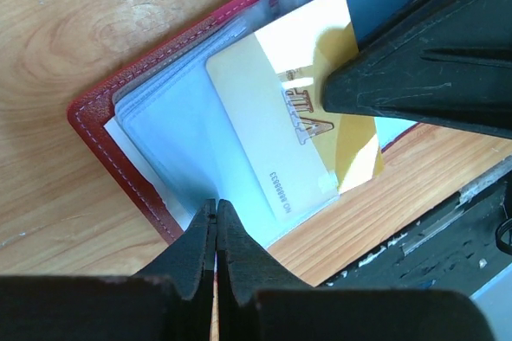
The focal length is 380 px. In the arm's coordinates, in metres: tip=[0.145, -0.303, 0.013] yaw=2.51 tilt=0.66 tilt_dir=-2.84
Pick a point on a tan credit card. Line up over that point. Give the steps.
Tan credit card: pixel (313, 150)
Where the gripper would land: (206, 197)
Gap right in the picture ~ 0.040 m
Gap up in the picture ~ 0.021 m
Picture right, in the arm's axes = (cos(yaw), sin(yaw)) = (cos(2.51), sin(2.51)) = (-0.807, 0.590)
Picture up, in the arm's axes = (-sin(yaw), cos(yaw)) = (-0.590, -0.807)
Move = gap right * picture right + gap up * picture up = 0.040 * (-0.807, 0.590) + 0.021 * (-0.590, -0.807) = (-0.045, 0.007) m
Goal = tip + move = (0.145, -0.303) + (-0.045, 0.007) = (0.100, -0.296) m
Distance to move = sqrt((-0.045)**2 + 0.007**2) = 0.046 m
Lined up already (within 0.02 m)? 0.046 >= 0.02, so no
